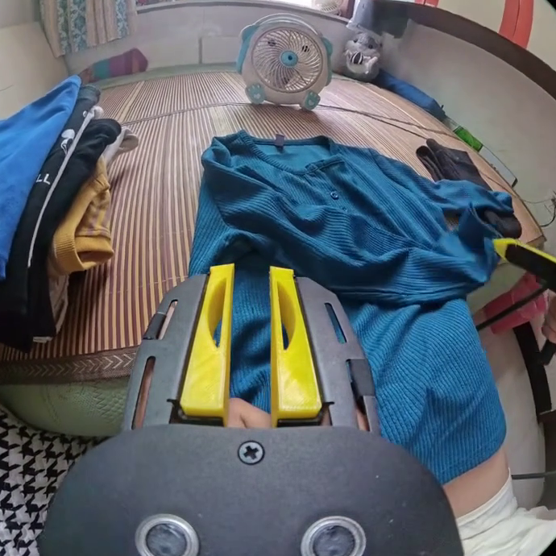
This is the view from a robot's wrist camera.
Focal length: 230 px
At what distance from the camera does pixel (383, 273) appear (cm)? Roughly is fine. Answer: About 31 cm.
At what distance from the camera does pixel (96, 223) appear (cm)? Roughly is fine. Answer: About 24 cm.
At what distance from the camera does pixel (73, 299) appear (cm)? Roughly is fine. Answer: About 24 cm.
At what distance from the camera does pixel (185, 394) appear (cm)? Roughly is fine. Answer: About 6 cm.
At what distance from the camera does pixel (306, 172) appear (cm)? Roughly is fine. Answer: About 42 cm.
